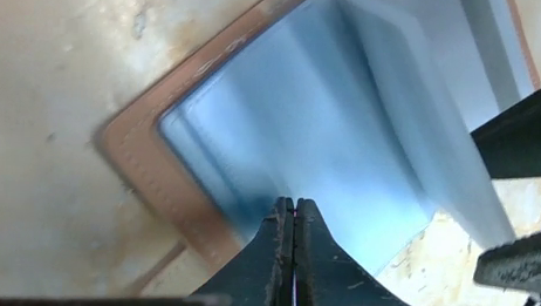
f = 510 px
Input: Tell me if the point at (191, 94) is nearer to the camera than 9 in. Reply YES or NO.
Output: YES
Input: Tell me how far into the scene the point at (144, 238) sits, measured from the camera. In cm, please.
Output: Estimated at 13.8 cm.
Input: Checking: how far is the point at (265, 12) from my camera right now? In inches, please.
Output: I'd say 5.8 in.
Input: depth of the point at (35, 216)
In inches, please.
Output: It's about 4.8 in away.
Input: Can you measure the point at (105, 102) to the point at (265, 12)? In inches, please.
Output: My estimate is 2.1 in.
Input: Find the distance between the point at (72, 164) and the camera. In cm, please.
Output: Approximately 12.5 cm.
